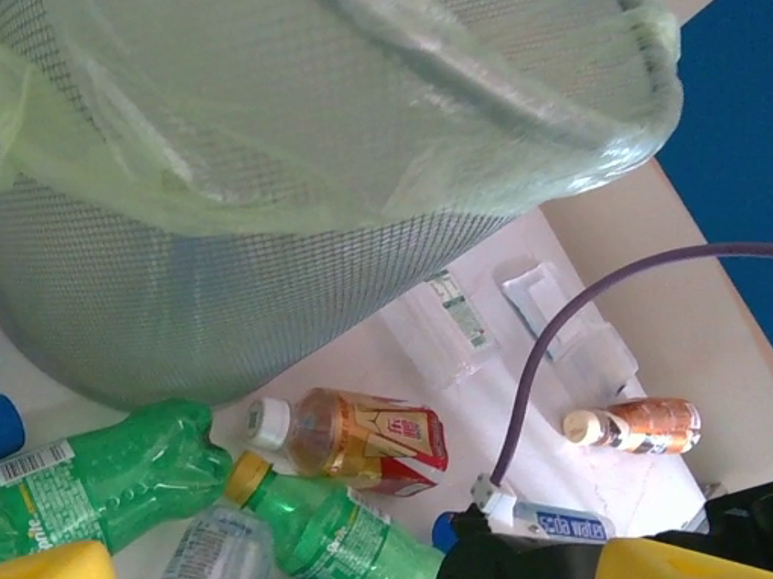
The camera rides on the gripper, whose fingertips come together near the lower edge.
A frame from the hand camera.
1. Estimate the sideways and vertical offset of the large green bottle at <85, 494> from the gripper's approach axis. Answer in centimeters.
You'd move 12 cm left and 10 cm down.
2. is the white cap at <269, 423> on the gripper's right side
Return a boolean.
false
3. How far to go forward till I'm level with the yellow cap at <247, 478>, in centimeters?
Looks like 20 cm.
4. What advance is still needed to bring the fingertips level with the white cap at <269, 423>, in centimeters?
Close to 23 cm.
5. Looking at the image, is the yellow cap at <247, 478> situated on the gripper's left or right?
Easy: left.
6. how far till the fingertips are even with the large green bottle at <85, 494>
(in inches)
Something like 5 in.
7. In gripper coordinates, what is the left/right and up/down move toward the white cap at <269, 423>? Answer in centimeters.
Shift 5 cm left and 12 cm down.
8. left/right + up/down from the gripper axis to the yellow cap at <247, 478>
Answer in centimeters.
Move 6 cm left and 14 cm down.
